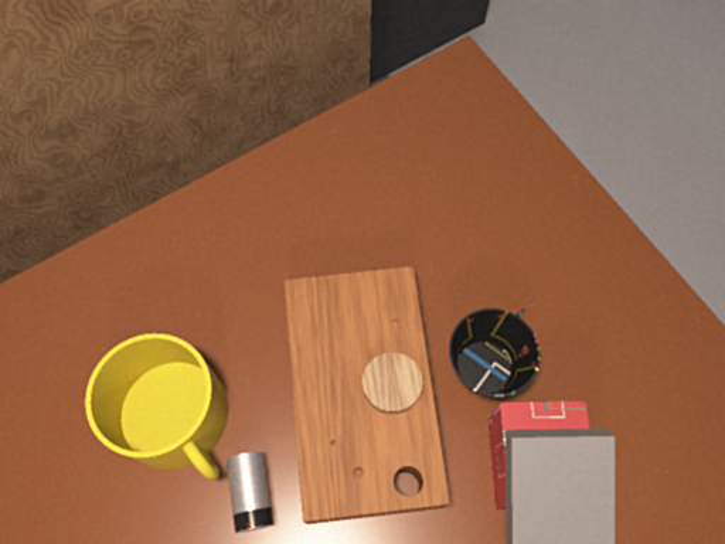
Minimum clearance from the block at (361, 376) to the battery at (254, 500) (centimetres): 3
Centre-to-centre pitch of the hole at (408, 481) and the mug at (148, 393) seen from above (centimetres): 22
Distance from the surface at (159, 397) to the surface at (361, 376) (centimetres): 19
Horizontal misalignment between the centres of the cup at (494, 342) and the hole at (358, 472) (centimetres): 15
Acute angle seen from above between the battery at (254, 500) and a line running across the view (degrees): 79
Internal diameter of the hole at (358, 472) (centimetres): 1
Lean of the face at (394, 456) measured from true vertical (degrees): 90
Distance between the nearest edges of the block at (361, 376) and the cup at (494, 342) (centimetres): 2
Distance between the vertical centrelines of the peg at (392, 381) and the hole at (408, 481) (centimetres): 8
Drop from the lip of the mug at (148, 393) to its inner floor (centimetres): 8
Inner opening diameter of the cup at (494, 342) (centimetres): 8
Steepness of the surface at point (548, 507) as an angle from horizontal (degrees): 24
